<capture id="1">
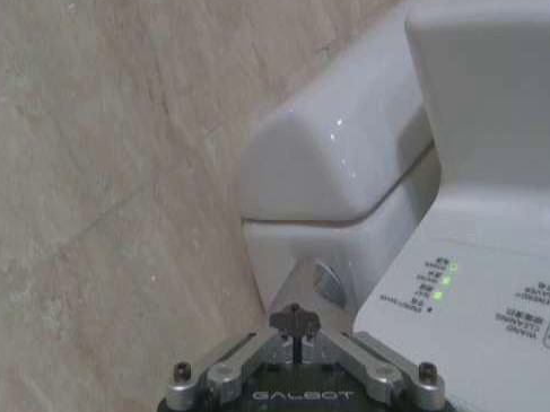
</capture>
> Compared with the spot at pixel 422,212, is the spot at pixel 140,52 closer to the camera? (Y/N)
N
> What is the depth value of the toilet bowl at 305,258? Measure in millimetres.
284
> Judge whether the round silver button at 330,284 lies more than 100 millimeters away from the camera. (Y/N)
Y
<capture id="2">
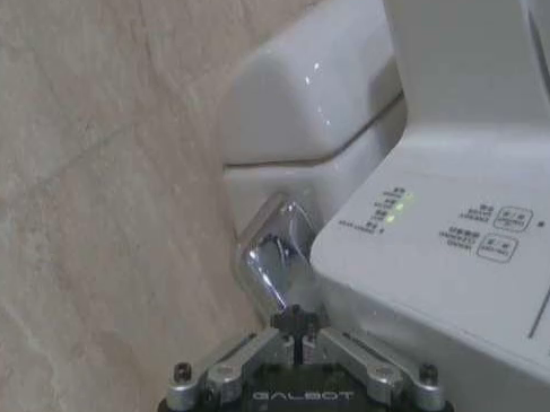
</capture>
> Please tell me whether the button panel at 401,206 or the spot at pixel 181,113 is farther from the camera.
spot at pixel 181,113
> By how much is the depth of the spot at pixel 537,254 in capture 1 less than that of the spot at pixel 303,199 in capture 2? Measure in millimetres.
105
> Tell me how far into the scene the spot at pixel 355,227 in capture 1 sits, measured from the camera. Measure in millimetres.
244
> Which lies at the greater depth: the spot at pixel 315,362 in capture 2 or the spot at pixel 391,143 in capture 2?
spot at pixel 391,143 in capture 2
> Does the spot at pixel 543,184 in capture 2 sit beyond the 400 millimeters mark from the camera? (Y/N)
N
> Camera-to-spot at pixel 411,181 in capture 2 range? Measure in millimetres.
196
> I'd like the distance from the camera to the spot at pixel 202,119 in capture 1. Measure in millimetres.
366
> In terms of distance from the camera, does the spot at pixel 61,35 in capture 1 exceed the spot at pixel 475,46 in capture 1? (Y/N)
Y
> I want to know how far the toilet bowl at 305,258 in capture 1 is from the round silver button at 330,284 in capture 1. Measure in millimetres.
32
